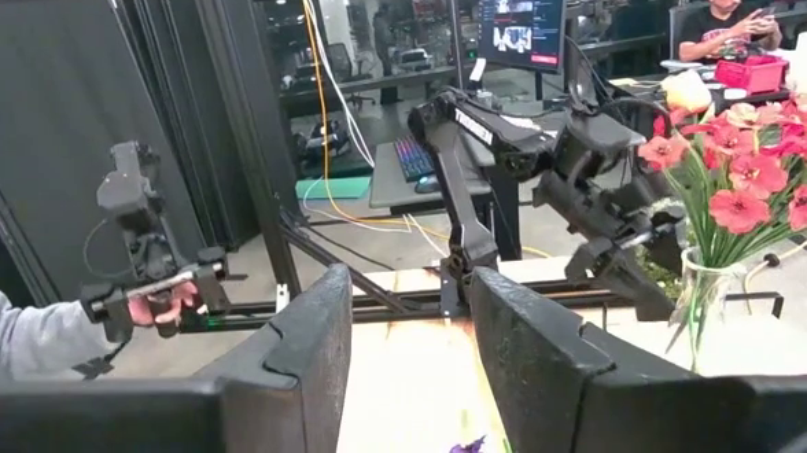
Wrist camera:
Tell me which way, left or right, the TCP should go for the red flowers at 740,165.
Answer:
right
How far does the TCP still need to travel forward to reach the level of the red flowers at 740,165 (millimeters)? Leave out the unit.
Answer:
252
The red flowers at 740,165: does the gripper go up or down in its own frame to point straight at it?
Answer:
down
